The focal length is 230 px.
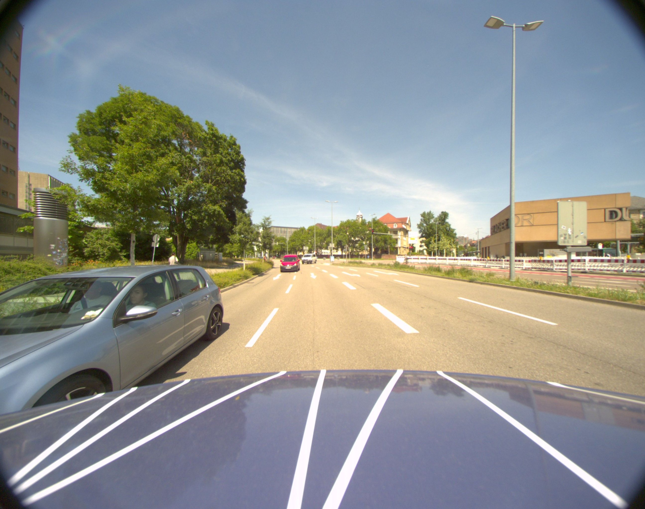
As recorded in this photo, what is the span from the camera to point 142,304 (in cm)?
410

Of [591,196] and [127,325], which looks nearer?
[127,325]

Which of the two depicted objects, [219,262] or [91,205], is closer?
[91,205]

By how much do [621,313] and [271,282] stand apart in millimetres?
14603

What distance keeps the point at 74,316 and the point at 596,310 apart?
11.1m

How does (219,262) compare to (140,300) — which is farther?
(219,262)

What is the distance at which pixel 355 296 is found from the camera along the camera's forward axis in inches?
365

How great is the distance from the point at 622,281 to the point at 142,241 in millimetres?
44955

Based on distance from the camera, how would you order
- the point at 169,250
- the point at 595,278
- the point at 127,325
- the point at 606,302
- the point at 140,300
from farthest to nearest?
the point at 169,250 > the point at 595,278 > the point at 606,302 > the point at 140,300 > the point at 127,325

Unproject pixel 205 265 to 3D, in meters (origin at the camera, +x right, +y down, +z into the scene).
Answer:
(-14.49, 1.08, 27.83)

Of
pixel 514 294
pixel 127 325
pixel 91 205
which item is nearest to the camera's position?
pixel 127 325

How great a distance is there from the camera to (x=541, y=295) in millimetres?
7875

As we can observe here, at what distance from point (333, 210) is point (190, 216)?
90.4ft

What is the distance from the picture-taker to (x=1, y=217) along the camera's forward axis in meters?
15.6

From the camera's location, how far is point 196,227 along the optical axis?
2423cm

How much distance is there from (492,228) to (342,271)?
30.5 meters

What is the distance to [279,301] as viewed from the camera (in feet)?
28.6

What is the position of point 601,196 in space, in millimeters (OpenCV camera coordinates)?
(28958, -6287, 23596)

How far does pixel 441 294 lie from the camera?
8.94 metres

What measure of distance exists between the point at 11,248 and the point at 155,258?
18044 millimetres

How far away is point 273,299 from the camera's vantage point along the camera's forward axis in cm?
918

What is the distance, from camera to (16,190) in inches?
1375

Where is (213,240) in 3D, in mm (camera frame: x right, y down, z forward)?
(-14903, -2182, 30651)
